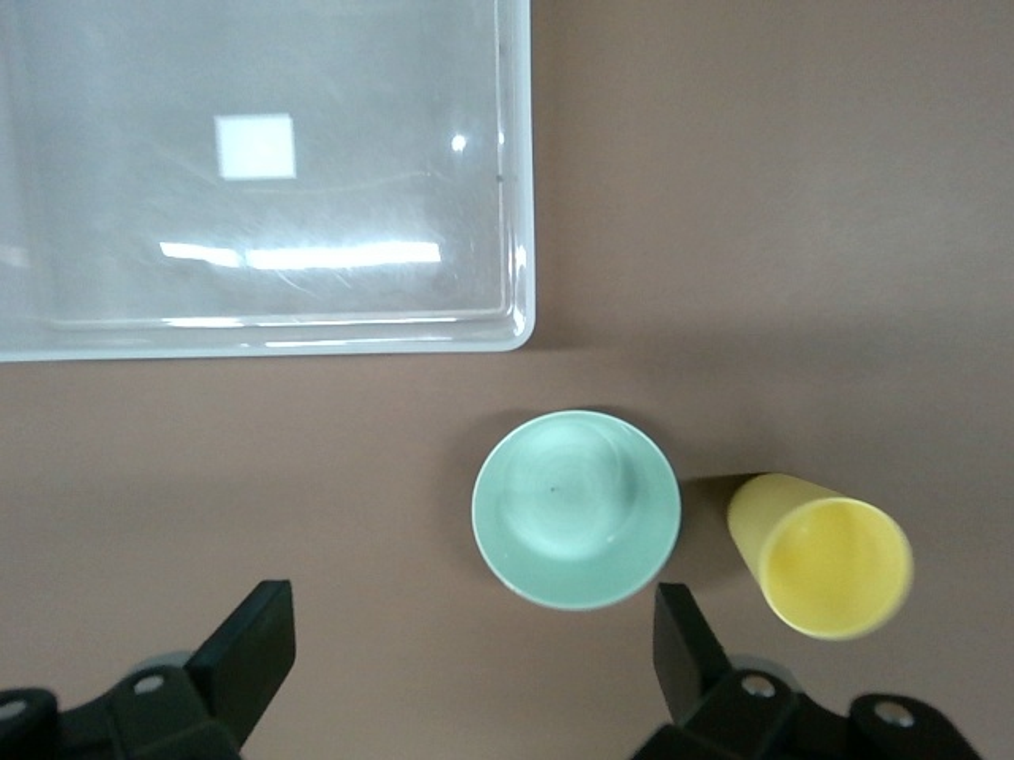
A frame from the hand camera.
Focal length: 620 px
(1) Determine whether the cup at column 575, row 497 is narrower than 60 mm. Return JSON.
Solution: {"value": false}
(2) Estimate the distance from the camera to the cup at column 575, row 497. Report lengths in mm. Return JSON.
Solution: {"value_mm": 394}
